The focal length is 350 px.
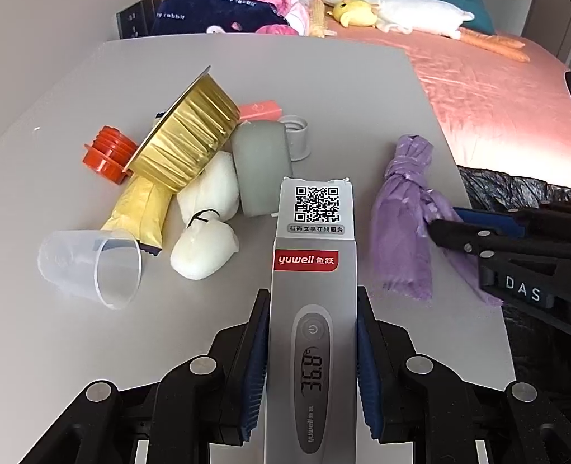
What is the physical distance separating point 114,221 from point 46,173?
130 mm

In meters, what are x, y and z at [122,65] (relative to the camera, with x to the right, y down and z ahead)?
(-0.226, -0.223, 0.391)

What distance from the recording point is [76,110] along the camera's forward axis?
1.042 ft

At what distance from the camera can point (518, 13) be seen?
283.2 centimetres

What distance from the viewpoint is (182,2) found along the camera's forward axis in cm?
53.3

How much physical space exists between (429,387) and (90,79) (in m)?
0.48

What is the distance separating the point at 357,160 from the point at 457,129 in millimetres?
766

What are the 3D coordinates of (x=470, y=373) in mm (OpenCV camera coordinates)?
(98, 78, 156)

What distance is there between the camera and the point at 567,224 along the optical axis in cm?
14.4

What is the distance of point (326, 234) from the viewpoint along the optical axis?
11.3 cm

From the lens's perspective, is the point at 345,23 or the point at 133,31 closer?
the point at 133,31

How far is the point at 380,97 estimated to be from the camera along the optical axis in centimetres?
33.4

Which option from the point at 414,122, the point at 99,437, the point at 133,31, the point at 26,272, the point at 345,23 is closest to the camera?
the point at 99,437

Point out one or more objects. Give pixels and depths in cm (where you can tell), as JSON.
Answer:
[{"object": "thermometer box", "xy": [311, 314], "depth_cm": 9.9}, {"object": "bench", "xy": [4, 343]}, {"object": "cup", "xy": [93, 267], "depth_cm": 16.0}]

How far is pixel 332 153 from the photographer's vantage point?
10.58 inches

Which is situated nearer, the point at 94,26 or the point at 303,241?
the point at 303,241

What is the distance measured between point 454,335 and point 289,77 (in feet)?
1.01

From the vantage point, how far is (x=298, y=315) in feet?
0.32
